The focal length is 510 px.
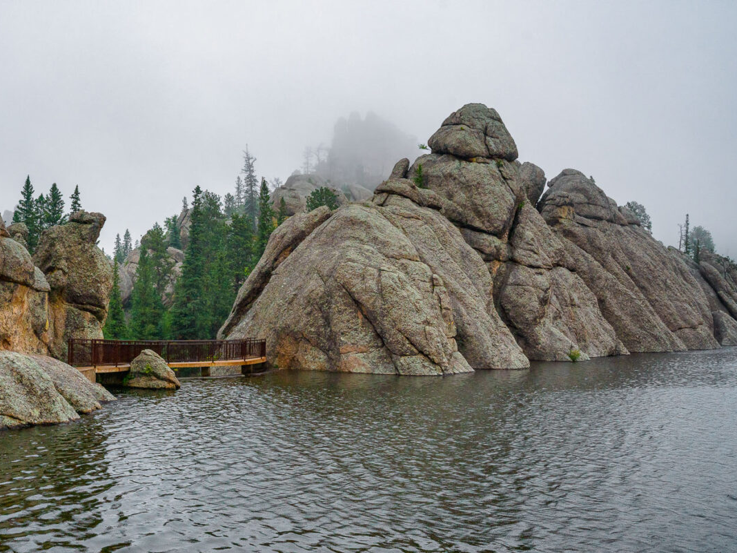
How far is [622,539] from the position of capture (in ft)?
36.3

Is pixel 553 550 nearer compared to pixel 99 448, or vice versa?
pixel 553 550

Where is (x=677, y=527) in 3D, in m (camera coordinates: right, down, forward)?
(7.08, 5.75, 11.80)

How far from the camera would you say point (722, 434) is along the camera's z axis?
70.1 ft

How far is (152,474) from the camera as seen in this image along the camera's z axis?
583 inches

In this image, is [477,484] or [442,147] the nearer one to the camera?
[477,484]

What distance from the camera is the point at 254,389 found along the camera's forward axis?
106ft

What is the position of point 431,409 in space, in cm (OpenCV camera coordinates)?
(320, 675, 2593)

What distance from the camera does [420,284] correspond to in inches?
1783

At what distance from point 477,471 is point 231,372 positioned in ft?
99.3

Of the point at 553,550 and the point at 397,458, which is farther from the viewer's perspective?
the point at 397,458

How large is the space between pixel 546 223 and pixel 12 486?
76.2 metres

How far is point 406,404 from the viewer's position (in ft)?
90.0

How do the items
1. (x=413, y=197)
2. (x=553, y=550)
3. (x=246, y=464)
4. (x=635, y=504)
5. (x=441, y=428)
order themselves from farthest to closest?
(x=413, y=197) → (x=441, y=428) → (x=246, y=464) → (x=635, y=504) → (x=553, y=550)

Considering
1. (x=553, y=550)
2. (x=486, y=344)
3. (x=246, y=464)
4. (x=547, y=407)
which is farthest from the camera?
(x=486, y=344)

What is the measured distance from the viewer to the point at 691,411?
87.1 feet

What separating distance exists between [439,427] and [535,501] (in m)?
8.78

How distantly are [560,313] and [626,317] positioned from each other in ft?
50.5

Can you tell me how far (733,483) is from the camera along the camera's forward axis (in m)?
15.1

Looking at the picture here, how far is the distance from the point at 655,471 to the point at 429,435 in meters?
7.78

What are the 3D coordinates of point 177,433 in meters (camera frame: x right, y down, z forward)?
(-7.47, 6.13, 19.80)

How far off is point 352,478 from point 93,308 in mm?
27974

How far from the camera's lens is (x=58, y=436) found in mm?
18552
